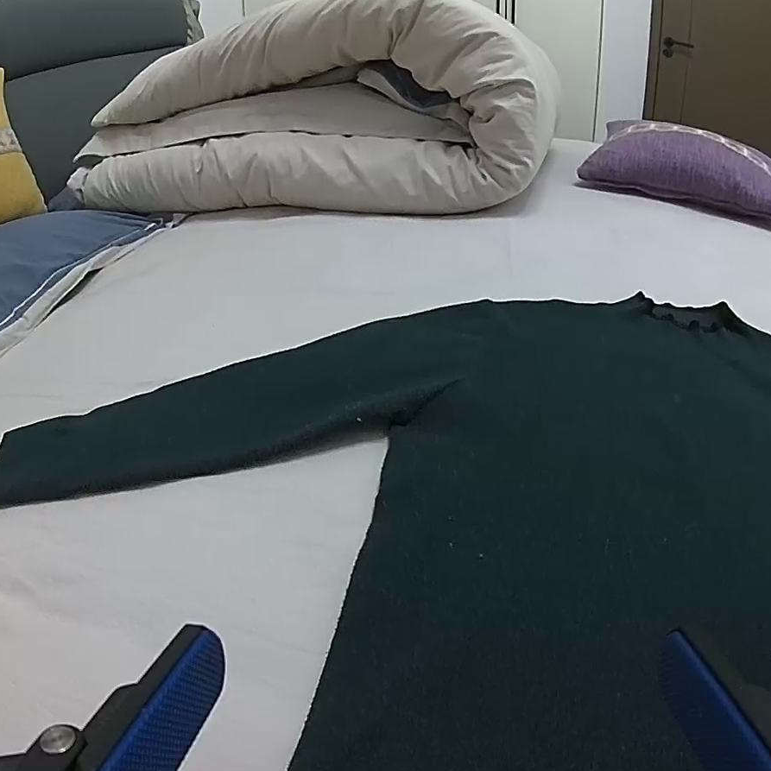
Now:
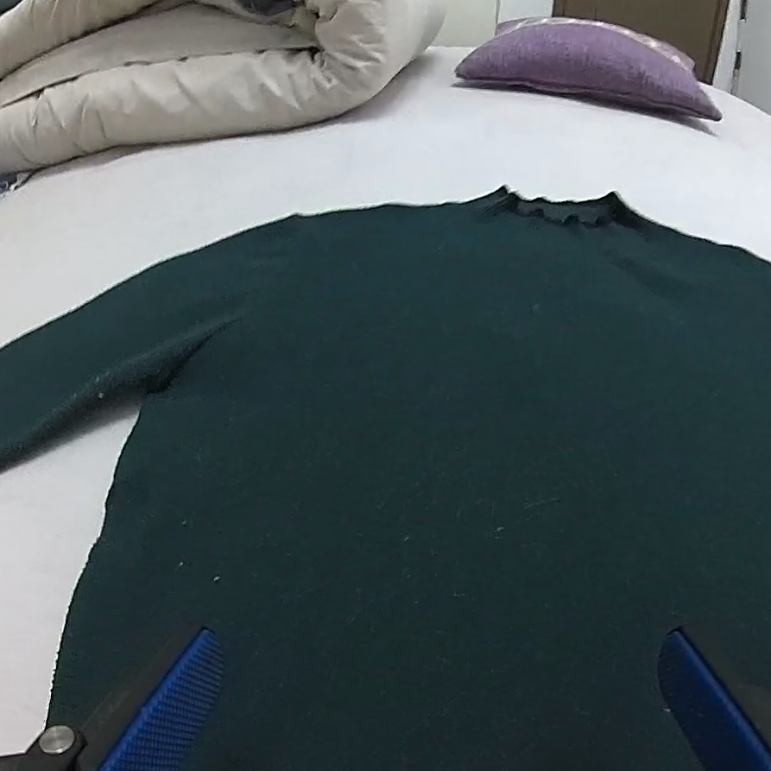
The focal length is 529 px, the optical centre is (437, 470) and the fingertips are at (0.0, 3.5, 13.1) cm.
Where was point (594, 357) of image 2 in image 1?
[719, 432]
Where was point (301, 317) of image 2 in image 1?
[513, 383]
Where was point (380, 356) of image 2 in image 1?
[576, 419]
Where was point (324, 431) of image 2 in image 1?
[546, 466]
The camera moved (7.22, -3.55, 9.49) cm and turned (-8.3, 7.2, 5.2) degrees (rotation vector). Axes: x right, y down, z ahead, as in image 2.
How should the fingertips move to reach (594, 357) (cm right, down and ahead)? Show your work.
Same point in image 1: (719, 432)
Lens distortion: too large to triangulate
Depth by eye ≈ 25.4 cm
Right of the camera ≈ 7.9 cm
Down from the camera ≈ -5.7 cm
Offset = (right, down, depth) - fingertips = (7.9, -5.7, 25.4) - (0.0, 3.5, 13.1) = (7.9, -9.2, 12.3) cm
Between the fingers? no
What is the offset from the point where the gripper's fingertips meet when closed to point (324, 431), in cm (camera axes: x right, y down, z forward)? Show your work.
Same point in image 1: (546, 466)
Lens distortion: small
With the camera's turn undone = (546, 466) rotated by (8.3, -7.2, -5.2) degrees = (475, 383)
Disparity in x = 475 - 324 = 151 px
Pixels from centre = 475 - 437 = 38 px
Depth = (focal length × move right - pixels from centre × move ahead) / disparity = (529 × 7.22 - 38 × 9.49) / 151 = (3819.38 - 360.62) / 151 = 3458.76 / 151 = 22.9 cm
Right of the camera = (x - centre x) × depth / focal length = (324 - 437) × 22.9 / 529 = -4.9 cm
Down from the camera = (y - centre y) × depth / focal length = (431 - 470) × 22.9 / 529 = -1.7 cm
Offset = (right, down, depth) - fingertips = (-4.9, -1.7, 22.9) - (0.0, 3.5, 13.1) = (-4.9, -5.2, 9.8) cm
Between the fingers? no
